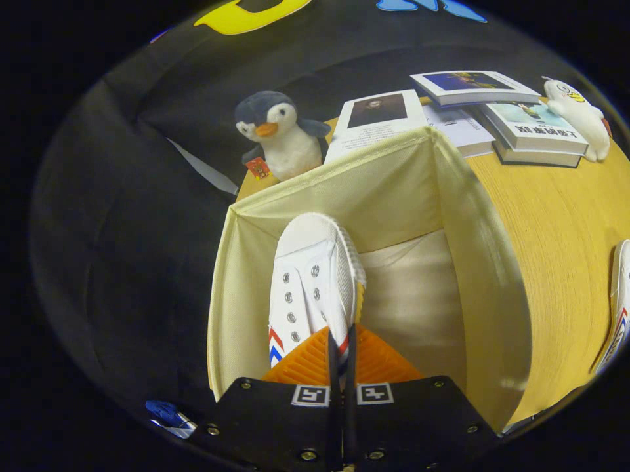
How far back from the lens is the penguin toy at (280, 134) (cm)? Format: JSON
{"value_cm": 32.4}
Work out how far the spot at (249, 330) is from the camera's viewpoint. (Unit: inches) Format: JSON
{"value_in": 7.0}
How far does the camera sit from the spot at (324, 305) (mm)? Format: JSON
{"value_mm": 129}
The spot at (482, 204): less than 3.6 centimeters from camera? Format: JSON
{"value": false}
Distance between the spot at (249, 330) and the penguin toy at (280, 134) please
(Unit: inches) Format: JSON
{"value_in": 12.9}
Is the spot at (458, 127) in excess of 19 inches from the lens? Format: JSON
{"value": false}
